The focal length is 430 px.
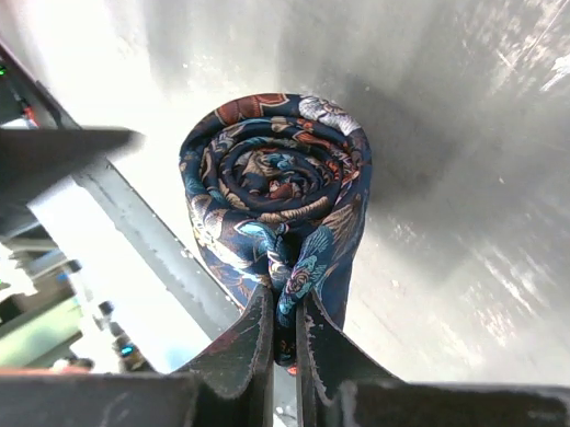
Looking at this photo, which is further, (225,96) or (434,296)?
(225,96)

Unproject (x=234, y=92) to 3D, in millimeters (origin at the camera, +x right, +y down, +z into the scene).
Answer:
(-26, -62, 224)

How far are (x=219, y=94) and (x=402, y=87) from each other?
0.115 meters

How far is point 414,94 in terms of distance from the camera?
0.483 ft

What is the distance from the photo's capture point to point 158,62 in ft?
0.871

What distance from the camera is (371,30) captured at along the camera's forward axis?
0.148 m

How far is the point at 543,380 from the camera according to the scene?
163mm

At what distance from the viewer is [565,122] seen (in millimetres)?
116

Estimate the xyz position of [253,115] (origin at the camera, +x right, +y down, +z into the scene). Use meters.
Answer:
(-0.010, -0.033, 0.147)

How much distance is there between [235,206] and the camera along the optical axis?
0.127m

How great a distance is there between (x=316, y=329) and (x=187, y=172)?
6.3 centimetres

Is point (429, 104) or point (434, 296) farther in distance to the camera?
point (434, 296)

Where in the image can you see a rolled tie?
(278,181)

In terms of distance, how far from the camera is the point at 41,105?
0.487m

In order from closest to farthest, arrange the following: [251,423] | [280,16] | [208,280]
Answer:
[251,423] < [280,16] < [208,280]

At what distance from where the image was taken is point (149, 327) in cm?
68.6

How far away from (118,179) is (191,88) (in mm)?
212

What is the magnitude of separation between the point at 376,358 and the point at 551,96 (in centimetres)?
17.6
